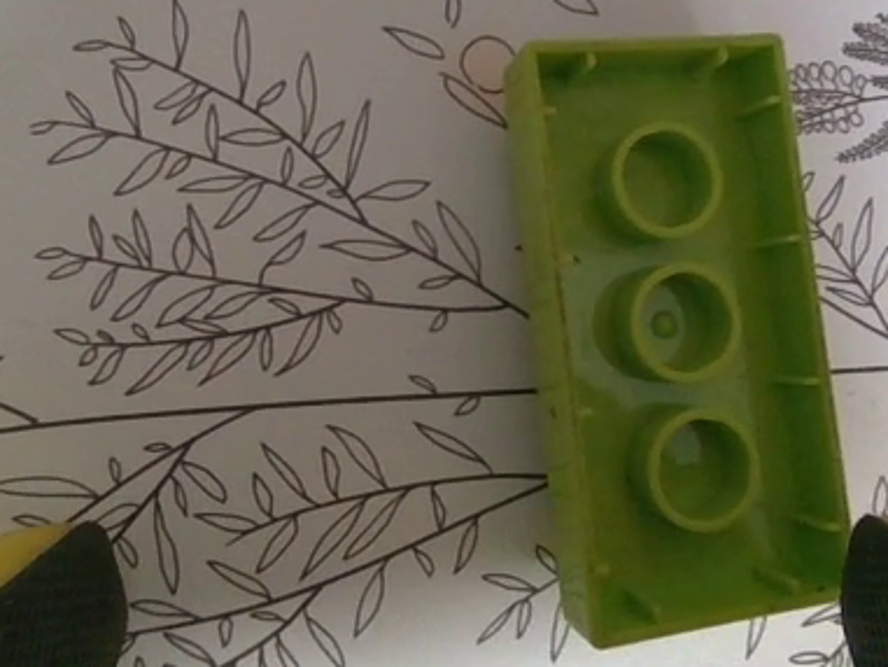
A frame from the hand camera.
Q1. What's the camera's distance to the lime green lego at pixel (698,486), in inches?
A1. It's 4.0 inches away.

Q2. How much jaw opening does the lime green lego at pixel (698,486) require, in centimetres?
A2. 3.2 centimetres wide.

